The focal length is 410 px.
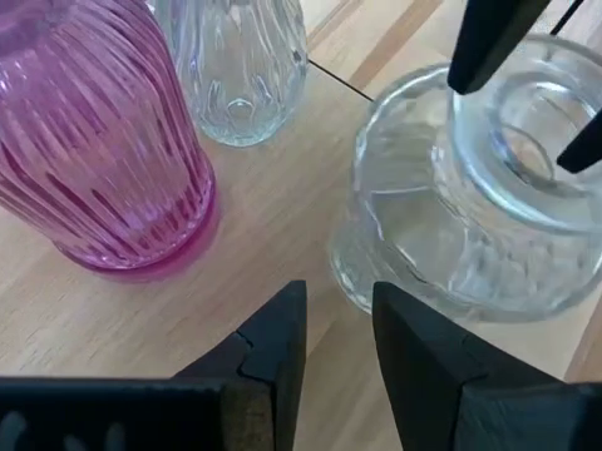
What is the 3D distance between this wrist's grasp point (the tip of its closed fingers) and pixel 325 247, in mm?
63

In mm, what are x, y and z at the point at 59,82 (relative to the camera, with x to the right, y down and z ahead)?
(-49, -29, 83)

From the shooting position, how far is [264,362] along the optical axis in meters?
0.06

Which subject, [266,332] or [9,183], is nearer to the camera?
[266,332]

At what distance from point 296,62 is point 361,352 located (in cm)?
13.6

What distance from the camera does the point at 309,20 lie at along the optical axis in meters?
0.28

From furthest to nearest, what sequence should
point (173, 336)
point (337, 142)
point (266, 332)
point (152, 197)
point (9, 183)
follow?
point (337, 142)
point (173, 336)
point (152, 197)
point (9, 183)
point (266, 332)

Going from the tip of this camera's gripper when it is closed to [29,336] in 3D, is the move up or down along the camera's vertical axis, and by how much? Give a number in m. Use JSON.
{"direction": "down", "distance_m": 0.022}

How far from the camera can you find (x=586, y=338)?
20.6 cm

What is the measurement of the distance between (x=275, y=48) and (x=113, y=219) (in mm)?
80

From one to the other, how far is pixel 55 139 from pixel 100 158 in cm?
1.3

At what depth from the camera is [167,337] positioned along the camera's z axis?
6.12 inches

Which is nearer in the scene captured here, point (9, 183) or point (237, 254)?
point (9, 183)

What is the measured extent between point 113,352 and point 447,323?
12.7cm

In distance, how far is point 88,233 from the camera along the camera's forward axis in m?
0.12

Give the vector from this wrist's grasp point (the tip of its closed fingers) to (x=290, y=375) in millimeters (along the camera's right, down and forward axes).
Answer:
(-14, 6, -39)

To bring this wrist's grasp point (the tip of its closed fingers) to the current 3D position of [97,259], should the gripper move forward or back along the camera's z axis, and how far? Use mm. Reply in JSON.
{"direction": "forward", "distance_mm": 35}

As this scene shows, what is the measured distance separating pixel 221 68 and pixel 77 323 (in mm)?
110

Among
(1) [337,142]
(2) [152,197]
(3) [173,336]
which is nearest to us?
(2) [152,197]

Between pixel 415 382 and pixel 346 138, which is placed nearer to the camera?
pixel 415 382

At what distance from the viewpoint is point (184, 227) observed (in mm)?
149

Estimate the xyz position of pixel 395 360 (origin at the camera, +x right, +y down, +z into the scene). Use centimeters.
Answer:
(2.0, 2.9, 8.6)

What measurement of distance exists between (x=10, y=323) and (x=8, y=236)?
3.7 cm

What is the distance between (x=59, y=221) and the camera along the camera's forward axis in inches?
4.59

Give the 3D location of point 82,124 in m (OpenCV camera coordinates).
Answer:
(-0.049, -0.022, 0.091)

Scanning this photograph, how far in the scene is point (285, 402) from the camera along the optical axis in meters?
0.07

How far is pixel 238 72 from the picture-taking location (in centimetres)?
14.5
